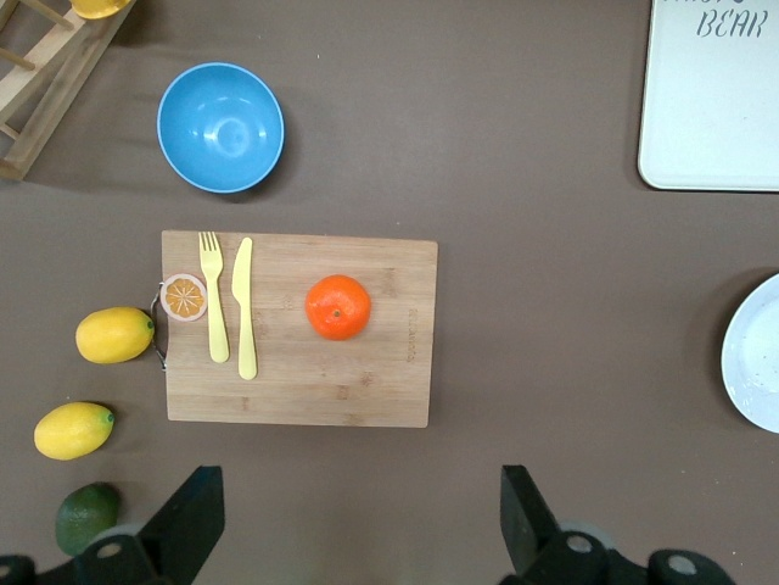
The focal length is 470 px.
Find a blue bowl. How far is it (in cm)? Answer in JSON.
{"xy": [220, 121], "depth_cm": 54.2}
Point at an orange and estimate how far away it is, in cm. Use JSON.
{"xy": [336, 301], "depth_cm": 52.2}
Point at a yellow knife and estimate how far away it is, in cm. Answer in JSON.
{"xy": [241, 271], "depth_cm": 56.4}
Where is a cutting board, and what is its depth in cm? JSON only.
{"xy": [363, 380], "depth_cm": 59.5}
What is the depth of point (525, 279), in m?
0.596
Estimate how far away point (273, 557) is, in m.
0.638
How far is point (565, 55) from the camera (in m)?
0.560
